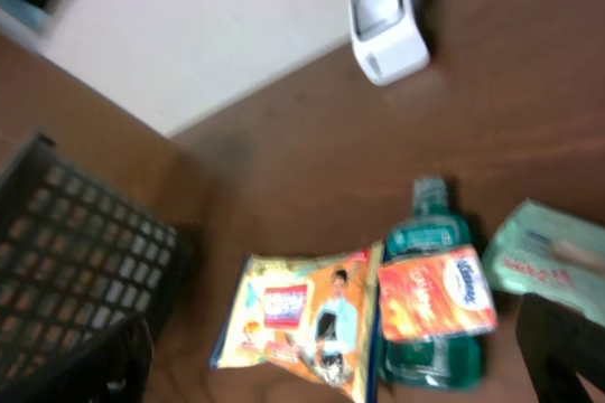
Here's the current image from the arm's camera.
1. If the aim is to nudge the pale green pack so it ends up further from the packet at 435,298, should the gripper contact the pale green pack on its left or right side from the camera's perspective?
Left.
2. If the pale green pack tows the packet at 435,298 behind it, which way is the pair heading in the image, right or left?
Right.
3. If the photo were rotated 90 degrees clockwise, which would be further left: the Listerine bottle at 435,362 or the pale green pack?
The Listerine bottle.
